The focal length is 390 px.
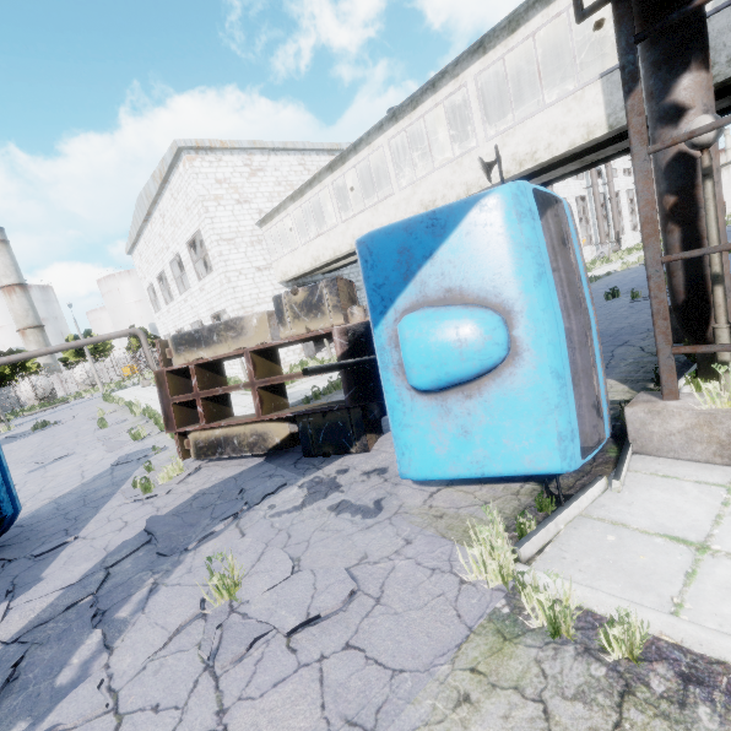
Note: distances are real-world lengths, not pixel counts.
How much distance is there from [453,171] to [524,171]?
202 centimetres

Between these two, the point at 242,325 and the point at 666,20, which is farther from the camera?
the point at 242,325

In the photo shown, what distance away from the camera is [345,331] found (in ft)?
22.1

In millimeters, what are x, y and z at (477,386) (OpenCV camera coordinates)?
(1094, 212, 3851)

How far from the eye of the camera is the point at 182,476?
8113 millimetres

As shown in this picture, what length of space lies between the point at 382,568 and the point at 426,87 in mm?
11722

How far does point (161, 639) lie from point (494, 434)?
373cm

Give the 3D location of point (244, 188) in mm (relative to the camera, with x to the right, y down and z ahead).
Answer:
(-5932, -8676, 19283)

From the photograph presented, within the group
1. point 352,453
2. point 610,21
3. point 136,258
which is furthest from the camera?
point 136,258

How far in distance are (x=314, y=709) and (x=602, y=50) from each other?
1463 centimetres

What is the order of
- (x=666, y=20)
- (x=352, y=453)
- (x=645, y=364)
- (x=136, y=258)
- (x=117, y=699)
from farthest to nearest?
1. (x=136, y=258)
2. (x=645, y=364)
3. (x=352, y=453)
4. (x=666, y=20)
5. (x=117, y=699)

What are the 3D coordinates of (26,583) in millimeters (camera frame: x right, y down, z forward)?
(-4802, 3083, 5429)

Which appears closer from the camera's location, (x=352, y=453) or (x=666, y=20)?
(x=666, y=20)

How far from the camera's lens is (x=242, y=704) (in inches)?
112

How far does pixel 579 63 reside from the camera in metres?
10.9

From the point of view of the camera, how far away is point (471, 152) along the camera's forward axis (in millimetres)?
10244

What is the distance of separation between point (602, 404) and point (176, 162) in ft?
68.7

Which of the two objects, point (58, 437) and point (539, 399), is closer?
point (539, 399)

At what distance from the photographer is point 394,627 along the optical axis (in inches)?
125

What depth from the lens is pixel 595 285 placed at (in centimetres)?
2203

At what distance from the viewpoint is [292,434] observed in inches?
310

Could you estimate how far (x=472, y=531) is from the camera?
376 cm

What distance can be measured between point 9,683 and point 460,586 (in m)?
4.35
